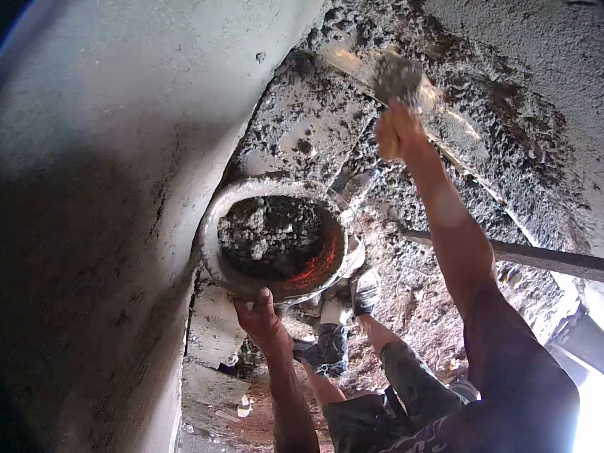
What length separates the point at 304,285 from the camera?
17.38 inches

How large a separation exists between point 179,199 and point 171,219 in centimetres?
2.4

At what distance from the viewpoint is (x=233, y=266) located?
0.47 metres

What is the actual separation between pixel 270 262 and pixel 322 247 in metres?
0.11

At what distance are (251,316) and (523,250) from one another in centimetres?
52.3

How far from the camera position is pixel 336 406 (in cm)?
61.9

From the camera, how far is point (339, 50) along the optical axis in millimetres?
390

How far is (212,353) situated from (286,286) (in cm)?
79.7

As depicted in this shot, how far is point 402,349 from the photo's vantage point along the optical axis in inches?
18.97

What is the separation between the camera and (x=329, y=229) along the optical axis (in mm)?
468

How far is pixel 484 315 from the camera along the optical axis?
7.72 inches

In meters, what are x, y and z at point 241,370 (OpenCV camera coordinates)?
(-0.381, 0.844, 1.158)

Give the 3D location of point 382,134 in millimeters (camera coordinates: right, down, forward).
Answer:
(131, -155, 352)

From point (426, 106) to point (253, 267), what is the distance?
0.53 meters

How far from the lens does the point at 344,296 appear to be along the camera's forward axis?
0.89 m

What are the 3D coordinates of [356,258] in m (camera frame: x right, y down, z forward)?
(0.171, 0.103, 0.720)

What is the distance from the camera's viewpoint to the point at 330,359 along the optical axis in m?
0.62

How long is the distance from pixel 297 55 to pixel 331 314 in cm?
78.8
